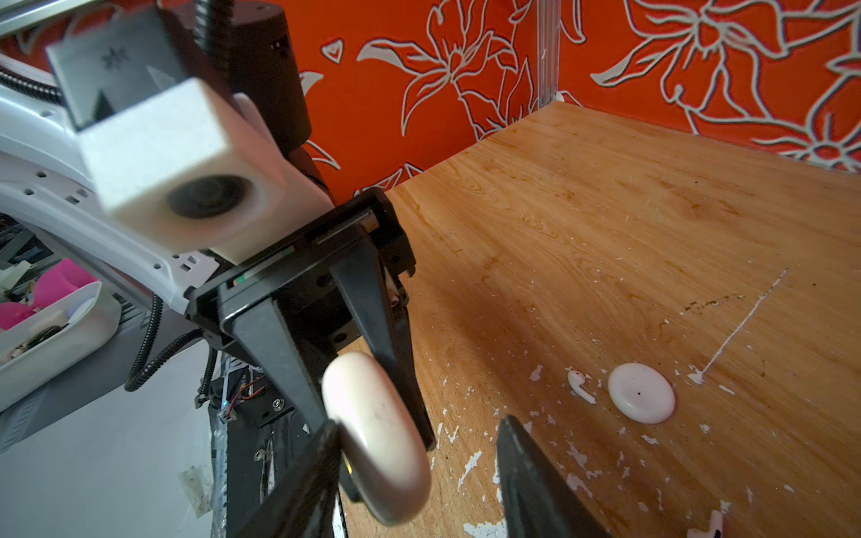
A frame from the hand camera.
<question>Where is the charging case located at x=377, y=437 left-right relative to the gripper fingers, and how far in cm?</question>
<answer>Around 1.2 centimeters to the left.</answer>
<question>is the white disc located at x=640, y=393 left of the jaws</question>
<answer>no</answer>
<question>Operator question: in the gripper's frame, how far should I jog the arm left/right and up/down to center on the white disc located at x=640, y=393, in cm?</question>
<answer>Shift 19.7 centimeters to the right and 13.1 centimeters down.</answer>
